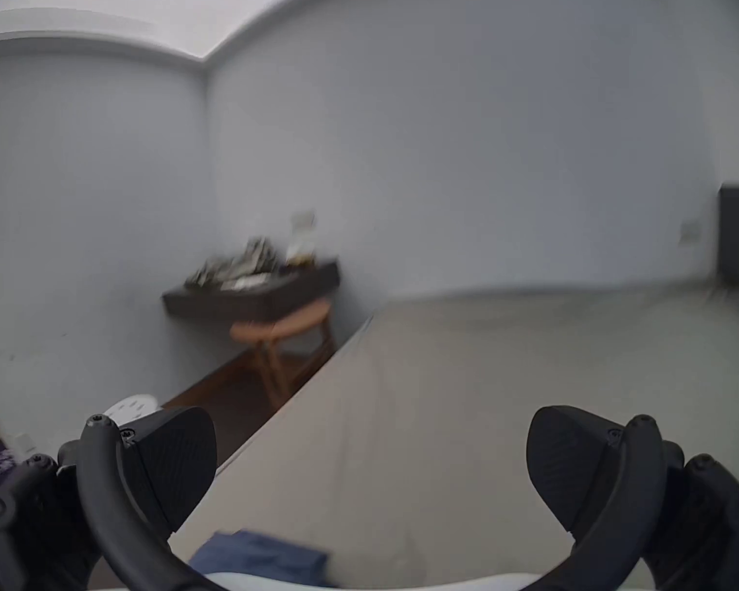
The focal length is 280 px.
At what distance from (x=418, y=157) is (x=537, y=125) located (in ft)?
1.970

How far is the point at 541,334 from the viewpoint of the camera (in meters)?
0.853

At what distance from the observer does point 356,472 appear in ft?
1.628

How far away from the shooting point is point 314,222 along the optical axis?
1514 millimetres

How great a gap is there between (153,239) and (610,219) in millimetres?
2487

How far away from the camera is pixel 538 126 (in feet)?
3.077

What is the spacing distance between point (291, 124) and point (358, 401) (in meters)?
1.493

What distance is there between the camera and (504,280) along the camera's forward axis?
123.6 centimetres

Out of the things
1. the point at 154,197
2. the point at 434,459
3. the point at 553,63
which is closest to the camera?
the point at 434,459

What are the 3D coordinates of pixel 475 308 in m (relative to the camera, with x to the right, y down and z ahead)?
(0.475, 0.061, 1.182)

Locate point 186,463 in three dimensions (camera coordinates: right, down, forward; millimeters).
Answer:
(-57, 54, 65)

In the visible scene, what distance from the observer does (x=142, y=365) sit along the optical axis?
125.2 centimetres

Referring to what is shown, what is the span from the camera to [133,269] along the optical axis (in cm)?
121.9

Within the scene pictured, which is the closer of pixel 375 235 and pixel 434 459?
pixel 434 459

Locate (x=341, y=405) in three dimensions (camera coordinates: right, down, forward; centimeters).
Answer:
(-7.6, 30.2, 71.7)

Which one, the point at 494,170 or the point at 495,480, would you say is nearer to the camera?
the point at 495,480

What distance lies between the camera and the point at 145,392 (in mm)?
1247

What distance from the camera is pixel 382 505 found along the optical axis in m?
0.411

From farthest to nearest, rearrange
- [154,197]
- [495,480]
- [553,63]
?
[154,197] → [553,63] → [495,480]

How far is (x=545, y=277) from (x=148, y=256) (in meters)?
2.185

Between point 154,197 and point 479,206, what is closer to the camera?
point 479,206

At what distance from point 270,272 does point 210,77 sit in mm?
1669

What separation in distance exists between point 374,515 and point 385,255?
1200 mm
